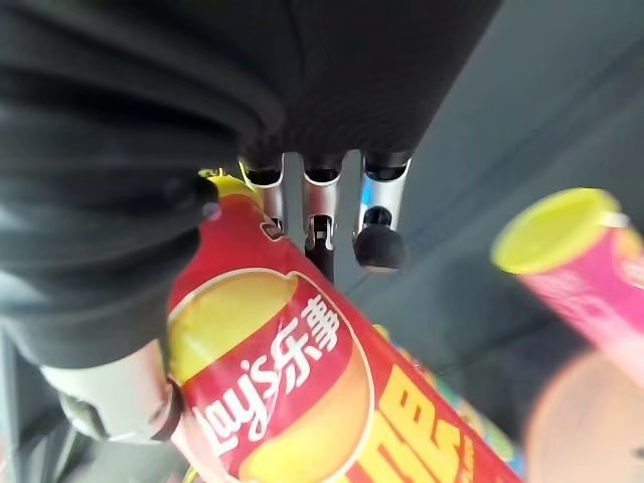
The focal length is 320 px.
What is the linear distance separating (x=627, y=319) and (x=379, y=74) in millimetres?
242

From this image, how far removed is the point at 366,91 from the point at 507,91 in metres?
0.34

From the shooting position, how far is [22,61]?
36 mm

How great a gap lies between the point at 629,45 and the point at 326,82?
0.37 m

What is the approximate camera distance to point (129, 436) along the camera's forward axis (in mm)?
80

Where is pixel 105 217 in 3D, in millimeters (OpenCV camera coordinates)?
(-31, -6, 49)

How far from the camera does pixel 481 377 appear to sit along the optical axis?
476 millimetres

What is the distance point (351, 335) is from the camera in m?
0.10

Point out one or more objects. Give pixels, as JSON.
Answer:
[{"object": "red can", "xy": [301, 393]}, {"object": "pink can", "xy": [593, 262]}]

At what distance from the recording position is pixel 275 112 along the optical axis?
0.07 m

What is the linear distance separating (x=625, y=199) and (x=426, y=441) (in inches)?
15.85

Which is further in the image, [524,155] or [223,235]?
[524,155]

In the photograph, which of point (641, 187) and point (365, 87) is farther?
point (641, 187)

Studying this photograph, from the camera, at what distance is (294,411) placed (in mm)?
83

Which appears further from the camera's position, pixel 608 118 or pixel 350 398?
pixel 608 118

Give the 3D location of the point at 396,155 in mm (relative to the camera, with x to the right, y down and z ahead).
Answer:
(30, -34, 105)

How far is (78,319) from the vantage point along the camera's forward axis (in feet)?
0.19

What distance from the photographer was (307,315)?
93 mm
